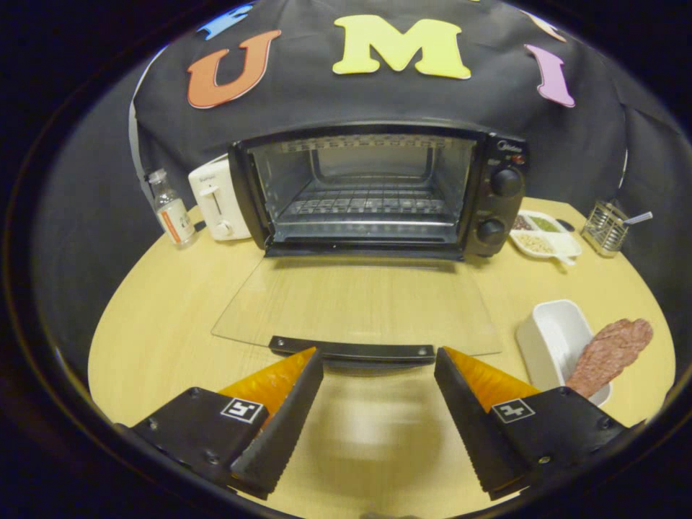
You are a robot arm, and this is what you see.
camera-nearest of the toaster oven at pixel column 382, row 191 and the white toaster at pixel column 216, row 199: white toaster
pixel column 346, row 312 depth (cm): 24.7
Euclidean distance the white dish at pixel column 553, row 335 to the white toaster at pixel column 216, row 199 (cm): 51.4
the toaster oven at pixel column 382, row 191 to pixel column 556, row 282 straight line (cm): 35.3
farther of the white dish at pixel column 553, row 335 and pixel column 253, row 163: pixel column 253, row 163
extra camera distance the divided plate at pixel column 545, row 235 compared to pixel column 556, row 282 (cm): 7.0
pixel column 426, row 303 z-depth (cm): 24.5
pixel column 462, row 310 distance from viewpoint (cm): 22.9
